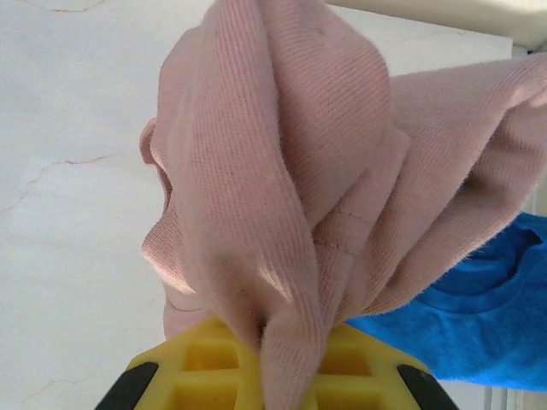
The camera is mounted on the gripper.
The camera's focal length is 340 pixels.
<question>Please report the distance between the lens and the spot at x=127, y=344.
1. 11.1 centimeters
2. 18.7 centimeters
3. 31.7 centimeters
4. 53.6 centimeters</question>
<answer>3</answer>
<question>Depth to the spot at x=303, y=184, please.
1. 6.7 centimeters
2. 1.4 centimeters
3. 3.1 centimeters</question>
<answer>1</answer>
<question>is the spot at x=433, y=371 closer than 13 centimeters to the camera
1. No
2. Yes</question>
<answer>1</answer>
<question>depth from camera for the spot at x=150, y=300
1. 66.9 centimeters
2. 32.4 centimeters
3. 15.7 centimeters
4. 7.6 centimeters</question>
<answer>2</answer>
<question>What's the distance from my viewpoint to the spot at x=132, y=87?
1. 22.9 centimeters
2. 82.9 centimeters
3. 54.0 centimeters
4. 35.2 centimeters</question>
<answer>4</answer>
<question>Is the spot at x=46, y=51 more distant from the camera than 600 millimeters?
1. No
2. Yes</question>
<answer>1</answer>
